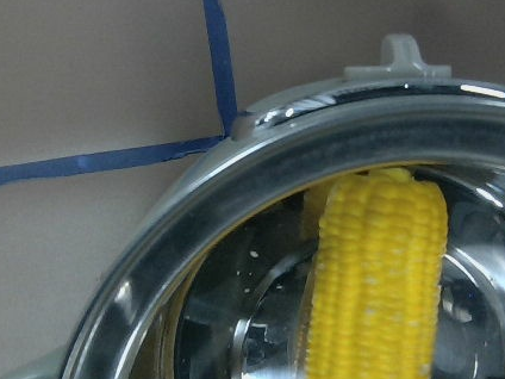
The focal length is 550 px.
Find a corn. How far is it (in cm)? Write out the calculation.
Pixel: (382, 243)
Edge pixels: (312, 320), (435, 334)
Size in the image = √((435 − 312)² + (334 − 320)²) = 124 px
Actual size ≈ 4.2 cm
Distance = focal length × actual size ÷ size in the image = 550 × 4.2 ÷ 124 = 18.6 cm
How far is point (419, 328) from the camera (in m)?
0.188
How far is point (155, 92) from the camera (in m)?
0.299
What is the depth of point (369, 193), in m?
0.182
